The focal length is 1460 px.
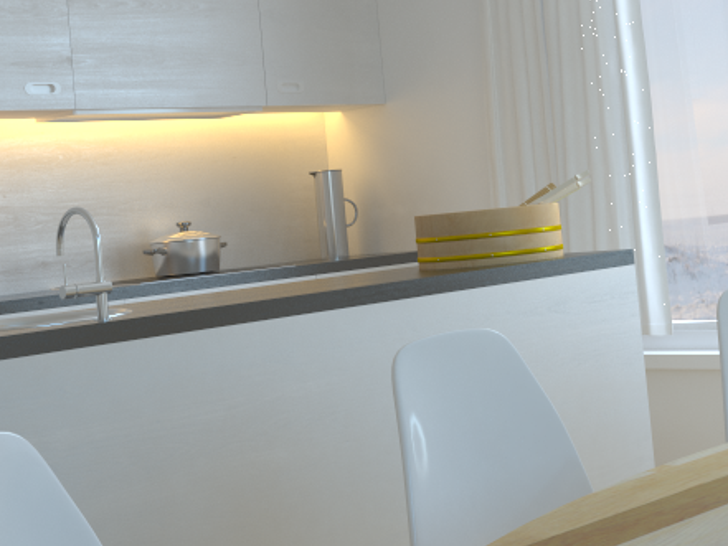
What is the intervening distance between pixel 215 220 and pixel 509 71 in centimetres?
133

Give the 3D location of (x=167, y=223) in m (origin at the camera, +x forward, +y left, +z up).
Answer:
(5.66, 0.74, 0.19)

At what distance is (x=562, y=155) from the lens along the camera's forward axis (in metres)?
5.08

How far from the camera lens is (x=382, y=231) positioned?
5.98 meters

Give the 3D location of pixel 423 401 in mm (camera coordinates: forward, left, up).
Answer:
(2250, -92, -194)

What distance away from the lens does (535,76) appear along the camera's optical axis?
5.19 metres

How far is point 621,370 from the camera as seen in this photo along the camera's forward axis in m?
3.68

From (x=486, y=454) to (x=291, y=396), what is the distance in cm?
75

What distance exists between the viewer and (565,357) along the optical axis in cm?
354

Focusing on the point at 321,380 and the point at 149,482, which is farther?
the point at 321,380

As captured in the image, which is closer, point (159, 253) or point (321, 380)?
point (321, 380)

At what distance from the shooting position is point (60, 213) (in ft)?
17.6

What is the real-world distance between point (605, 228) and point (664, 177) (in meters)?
0.28

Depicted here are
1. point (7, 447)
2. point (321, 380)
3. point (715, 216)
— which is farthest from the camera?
point (715, 216)

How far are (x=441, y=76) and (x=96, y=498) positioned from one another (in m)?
3.25

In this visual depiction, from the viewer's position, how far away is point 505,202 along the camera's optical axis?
5363 mm

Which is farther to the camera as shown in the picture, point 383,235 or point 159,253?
point 383,235

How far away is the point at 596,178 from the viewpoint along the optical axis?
497 cm

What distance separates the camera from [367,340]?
3.13 metres

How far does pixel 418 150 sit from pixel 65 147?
1.35 m

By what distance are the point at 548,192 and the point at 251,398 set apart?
3.55 ft

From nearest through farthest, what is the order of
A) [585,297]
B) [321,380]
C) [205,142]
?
[321,380] → [585,297] → [205,142]

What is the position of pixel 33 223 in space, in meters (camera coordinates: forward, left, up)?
(5.30, 1.16, 0.18)
